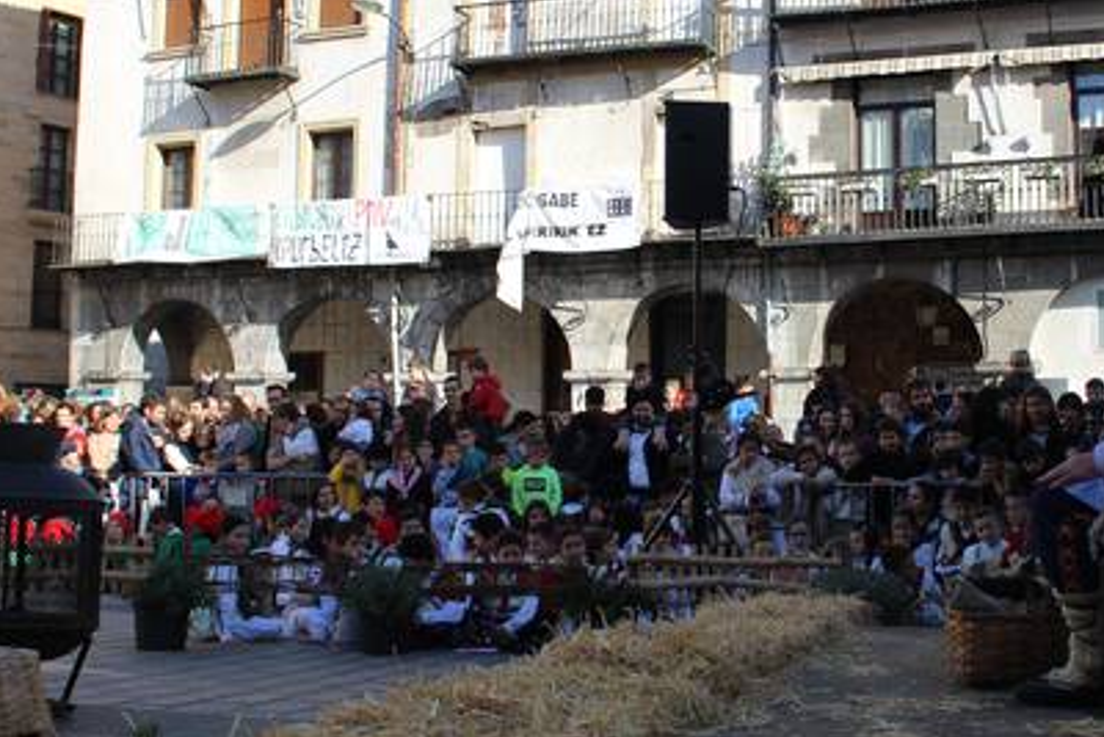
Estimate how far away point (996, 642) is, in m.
4.977
